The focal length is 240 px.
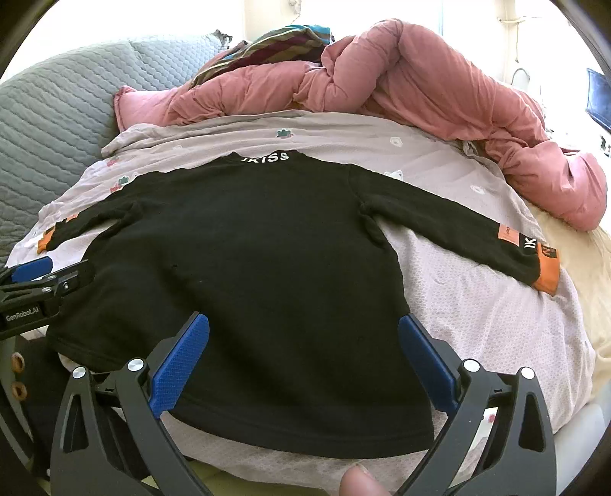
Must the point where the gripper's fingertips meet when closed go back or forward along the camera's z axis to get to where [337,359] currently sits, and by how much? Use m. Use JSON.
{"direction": "forward", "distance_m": 0.035}

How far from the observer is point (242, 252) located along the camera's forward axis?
0.238 meters

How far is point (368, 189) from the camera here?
35.9 centimetres

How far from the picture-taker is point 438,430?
0.115 metres

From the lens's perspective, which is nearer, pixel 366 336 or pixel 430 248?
pixel 366 336

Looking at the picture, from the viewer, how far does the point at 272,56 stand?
575 millimetres

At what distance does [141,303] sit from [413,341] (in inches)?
9.07

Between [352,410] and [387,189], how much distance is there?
32.6cm

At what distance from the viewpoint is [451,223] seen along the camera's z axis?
29.0 centimetres

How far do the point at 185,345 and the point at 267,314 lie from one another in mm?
107

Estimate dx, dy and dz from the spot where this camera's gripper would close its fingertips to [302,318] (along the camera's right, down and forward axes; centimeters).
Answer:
(-0.2, 2.0, 6.0)

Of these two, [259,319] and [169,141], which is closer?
[259,319]

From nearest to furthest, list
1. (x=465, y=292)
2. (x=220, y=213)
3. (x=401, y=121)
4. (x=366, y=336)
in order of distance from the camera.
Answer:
(x=366, y=336) → (x=465, y=292) → (x=220, y=213) → (x=401, y=121)

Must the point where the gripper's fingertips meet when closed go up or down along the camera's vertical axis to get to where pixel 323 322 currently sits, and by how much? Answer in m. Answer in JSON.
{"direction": "down", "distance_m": 0.023}

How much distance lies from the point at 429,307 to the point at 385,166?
327 millimetres

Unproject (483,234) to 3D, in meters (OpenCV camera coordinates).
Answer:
(0.267, -0.024, 0.273)

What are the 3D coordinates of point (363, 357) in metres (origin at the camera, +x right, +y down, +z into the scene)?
(0.046, 0.082, 0.163)

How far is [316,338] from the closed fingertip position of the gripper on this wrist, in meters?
0.059

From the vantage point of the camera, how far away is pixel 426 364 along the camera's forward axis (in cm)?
7.7

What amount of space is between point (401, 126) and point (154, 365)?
723 mm

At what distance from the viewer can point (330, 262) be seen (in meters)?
0.238

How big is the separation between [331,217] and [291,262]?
9.9 centimetres

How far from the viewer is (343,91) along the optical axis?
0.531 meters

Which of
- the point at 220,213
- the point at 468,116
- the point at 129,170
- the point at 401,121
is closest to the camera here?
the point at 220,213

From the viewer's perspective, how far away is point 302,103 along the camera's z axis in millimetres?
599

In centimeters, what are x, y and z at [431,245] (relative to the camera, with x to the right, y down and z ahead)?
(15.9, -0.7, 26.3)

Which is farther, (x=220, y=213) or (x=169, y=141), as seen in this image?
(x=169, y=141)
